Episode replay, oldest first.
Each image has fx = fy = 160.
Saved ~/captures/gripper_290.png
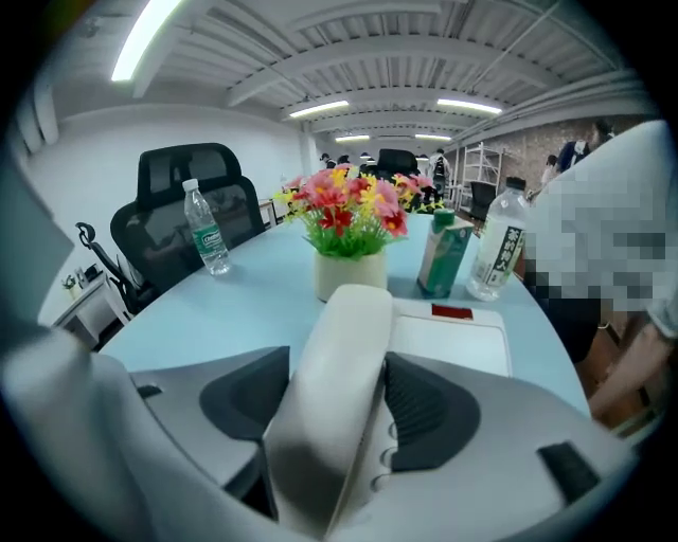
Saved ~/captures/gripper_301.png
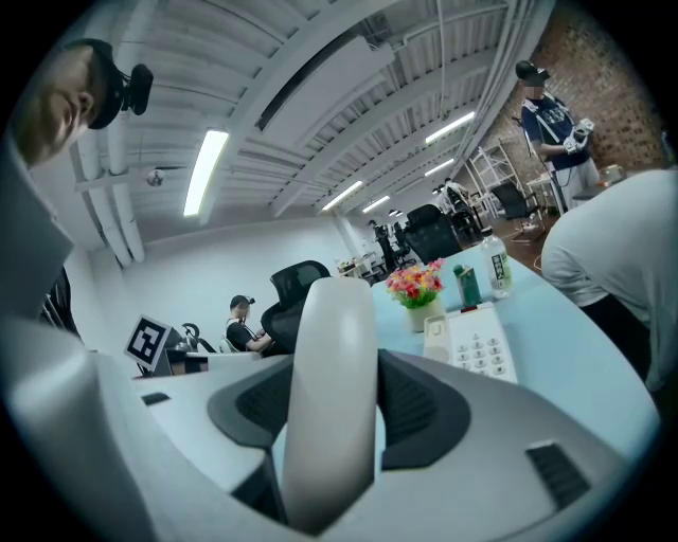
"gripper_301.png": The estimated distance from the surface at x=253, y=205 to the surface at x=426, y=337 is 379.9 cm.
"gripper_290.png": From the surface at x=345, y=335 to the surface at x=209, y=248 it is 37.3 cm.
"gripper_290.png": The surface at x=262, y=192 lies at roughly 279.6 cm from the camera.
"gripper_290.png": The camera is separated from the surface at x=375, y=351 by 8.5 cm.
